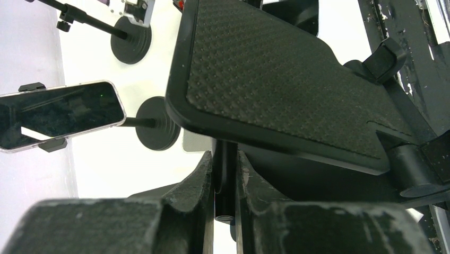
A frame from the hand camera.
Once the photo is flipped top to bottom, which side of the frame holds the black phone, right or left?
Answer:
left
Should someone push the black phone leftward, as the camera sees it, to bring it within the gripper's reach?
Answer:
no
